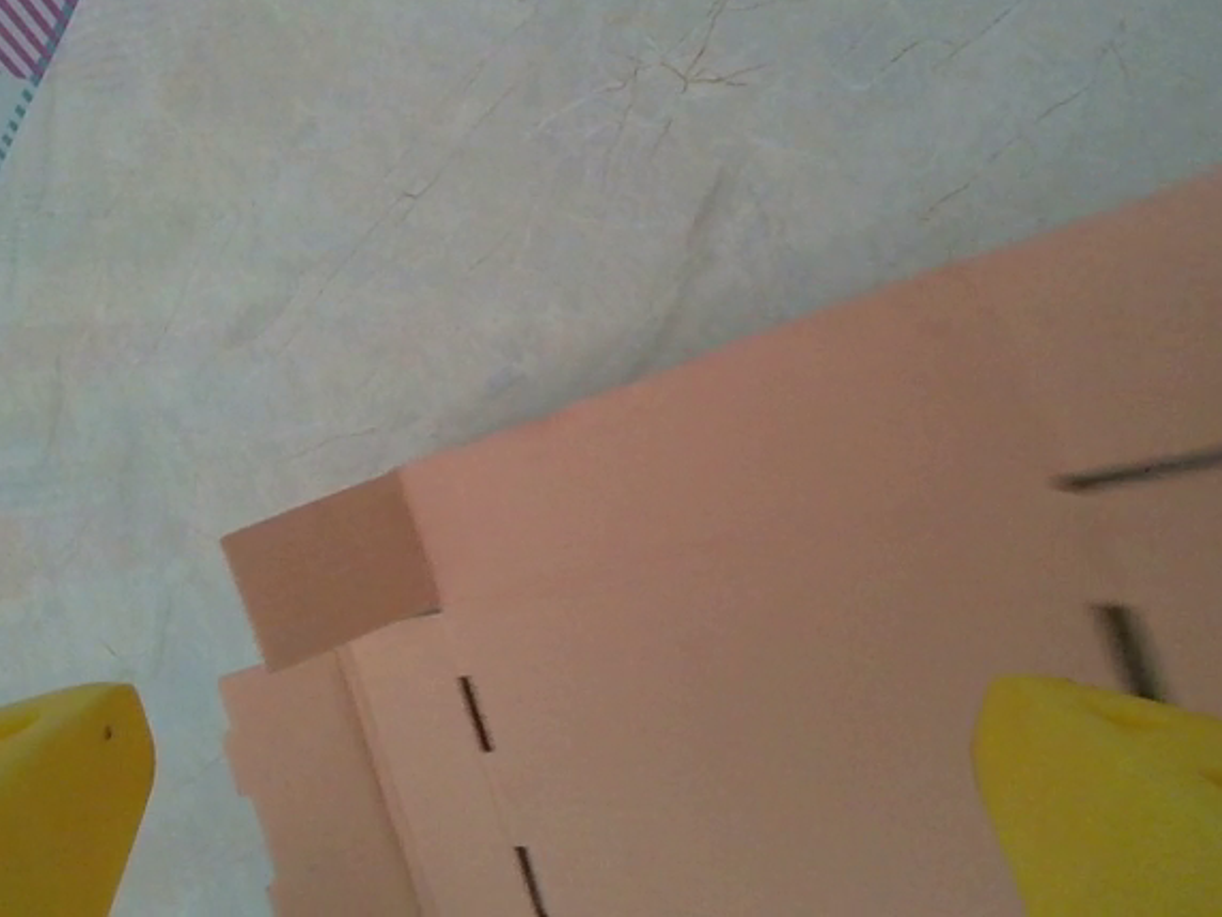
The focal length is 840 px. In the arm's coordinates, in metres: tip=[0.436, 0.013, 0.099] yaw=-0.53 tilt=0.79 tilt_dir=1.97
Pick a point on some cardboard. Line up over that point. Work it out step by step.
Cardboard: at (738, 586)
Going straight down, the gripper lands at: (821, 591)
Gap right in the picture ≈ -0.016 m
Gap up in the picture ≈ -0.002 m
Picture right, in the arm's axes = (cos(yaw), sin(yaw)) = (cos(-0.53), sin(-0.53)) = (0.863, -0.506)
Picture up, in the arm's axes = (-sin(yaw), cos(yaw)) = (0.506, 0.863)
Move = gap right × picture right + gap up × picture up = -0.016 × (0.863, -0.506) + (-0.002) × (0.506, 0.863) = (-0.015, 0.006) m
Goal = tip + move = (0.436, 0.013) + (-0.015, 0.006) = (0.421, 0.019) m
Distance to move = √((-0.015)² + 0.006²) = 0.016 m
Lined up to begin with (within 0.02 m)? 0.016 < 0.02, so yes
